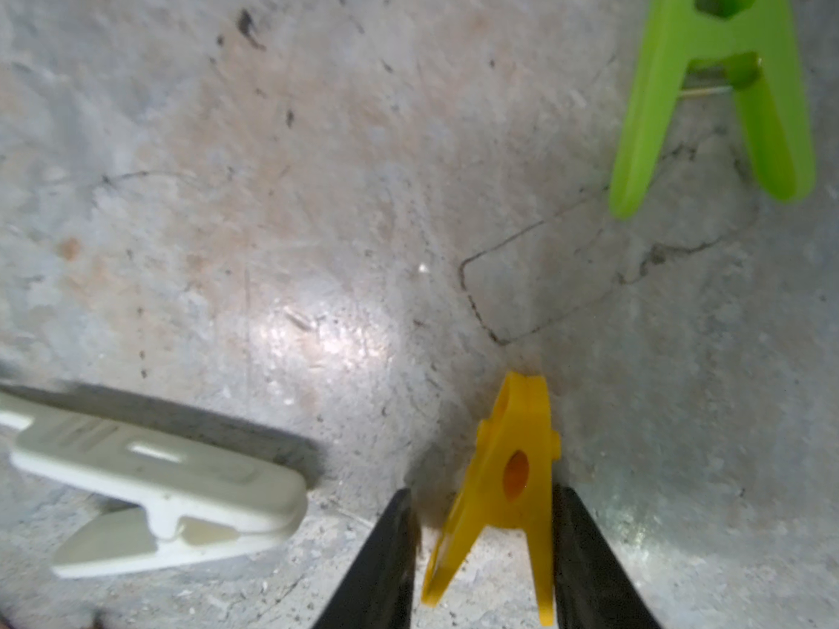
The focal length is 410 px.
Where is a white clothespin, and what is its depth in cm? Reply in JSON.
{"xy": [224, 505], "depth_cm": 8.5}
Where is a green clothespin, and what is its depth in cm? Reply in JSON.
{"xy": [737, 39], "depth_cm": 6.3}
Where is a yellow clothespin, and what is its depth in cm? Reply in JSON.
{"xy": [507, 492], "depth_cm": 8.4}
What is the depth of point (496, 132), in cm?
7.4
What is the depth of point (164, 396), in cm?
9.2
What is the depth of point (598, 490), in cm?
9.6
